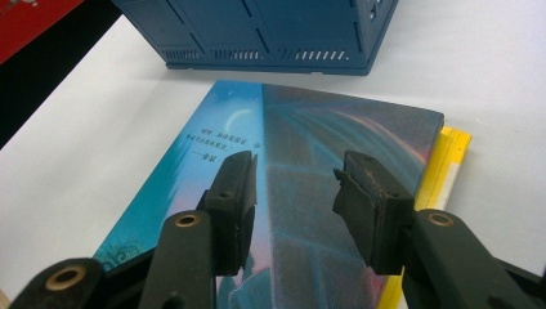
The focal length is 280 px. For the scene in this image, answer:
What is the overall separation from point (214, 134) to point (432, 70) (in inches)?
6.33

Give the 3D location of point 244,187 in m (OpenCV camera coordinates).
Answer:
(-0.008, 0.009, 0.082)

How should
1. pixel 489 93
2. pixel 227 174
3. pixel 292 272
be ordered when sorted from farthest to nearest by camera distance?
1. pixel 489 93
2. pixel 292 272
3. pixel 227 174

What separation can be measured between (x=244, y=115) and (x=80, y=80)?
388 mm

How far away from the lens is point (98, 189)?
27.7cm

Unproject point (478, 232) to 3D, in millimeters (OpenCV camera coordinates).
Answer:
(102, 38, 137)

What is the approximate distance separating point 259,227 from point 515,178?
0.135 m

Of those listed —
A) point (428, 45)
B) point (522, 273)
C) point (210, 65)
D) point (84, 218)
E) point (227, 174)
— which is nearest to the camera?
point (522, 273)

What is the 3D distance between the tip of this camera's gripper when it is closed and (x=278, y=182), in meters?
0.045

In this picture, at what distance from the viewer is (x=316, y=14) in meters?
0.193

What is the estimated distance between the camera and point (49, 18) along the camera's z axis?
208 millimetres

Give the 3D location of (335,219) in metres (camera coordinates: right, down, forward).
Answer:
(0.030, 0.031, 0.134)

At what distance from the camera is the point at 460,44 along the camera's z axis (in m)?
0.199

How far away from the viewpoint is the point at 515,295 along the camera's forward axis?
4.7cm

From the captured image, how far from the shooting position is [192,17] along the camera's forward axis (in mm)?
251

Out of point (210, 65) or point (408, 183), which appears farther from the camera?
point (210, 65)

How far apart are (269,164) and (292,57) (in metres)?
0.117

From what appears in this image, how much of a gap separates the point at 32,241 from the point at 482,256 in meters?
0.359

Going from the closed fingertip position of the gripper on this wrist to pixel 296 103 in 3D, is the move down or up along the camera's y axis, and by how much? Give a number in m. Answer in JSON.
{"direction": "up", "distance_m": 0.040}

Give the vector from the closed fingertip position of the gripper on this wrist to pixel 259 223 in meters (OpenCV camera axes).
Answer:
(-0.016, 0.029, 0.035)

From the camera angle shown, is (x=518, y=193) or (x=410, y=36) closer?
(x=518, y=193)

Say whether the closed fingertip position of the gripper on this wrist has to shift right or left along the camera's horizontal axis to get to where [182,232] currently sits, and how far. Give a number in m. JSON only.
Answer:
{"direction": "left", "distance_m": 0.029}

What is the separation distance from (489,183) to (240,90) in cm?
16.6

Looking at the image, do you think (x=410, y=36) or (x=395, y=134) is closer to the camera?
(x=395, y=134)

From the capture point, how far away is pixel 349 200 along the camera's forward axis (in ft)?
0.306

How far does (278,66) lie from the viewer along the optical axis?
255 millimetres

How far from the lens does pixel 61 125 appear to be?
0.386 meters
